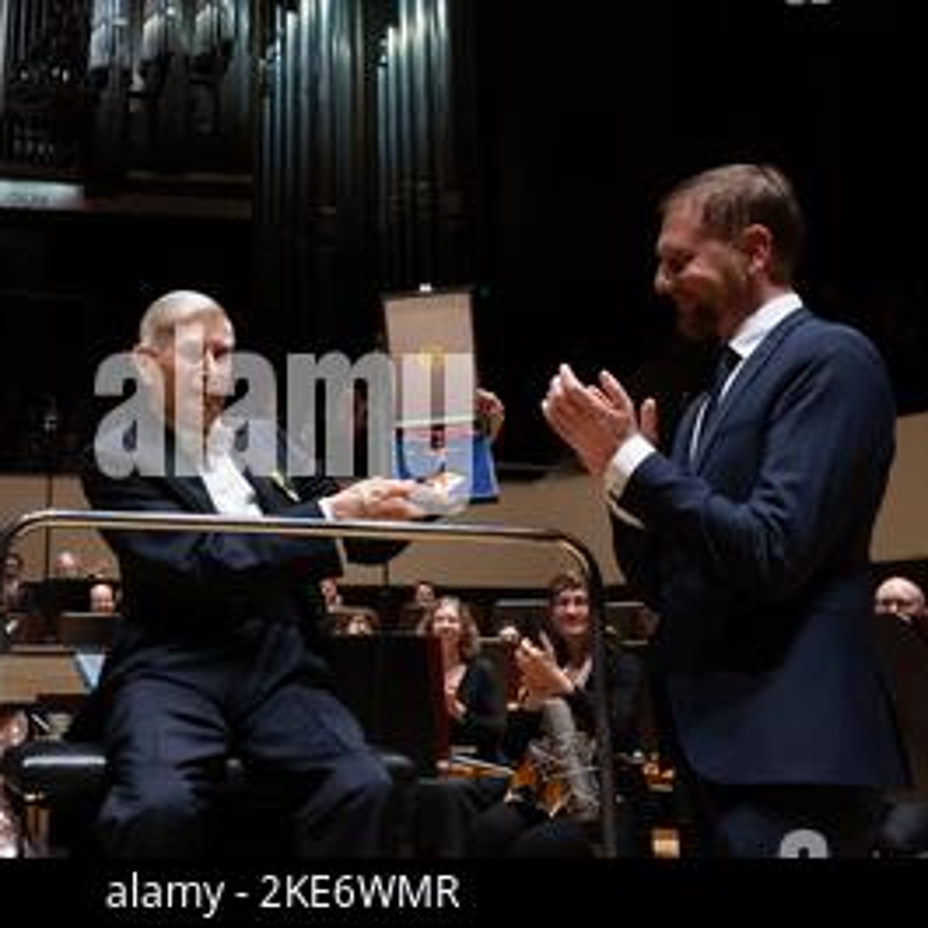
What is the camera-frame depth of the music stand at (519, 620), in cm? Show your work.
Edges: (489, 618), (548, 617)
True size across the line of sight ≈ 31.9 cm
Size in pixels = sqrt((548 - 489)^2 + (618 - 617)^2) = 59 px
Focal length ≈ 1260 px
Depth = focal length * true size / size in pixels = 1260 * 31.9 / 59 = 681.3 cm
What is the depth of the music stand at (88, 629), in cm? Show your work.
Edges: (58, 625), (117, 628)
True size across the line of sight ≈ 27.0 cm
Size in pixels = sqrt((117 - 58)^2 + (628 - 625)^2) = 59 px
Depth = focal length * true size / size in pixels = 1260 * 27.0 / 59 = 576.6 cm
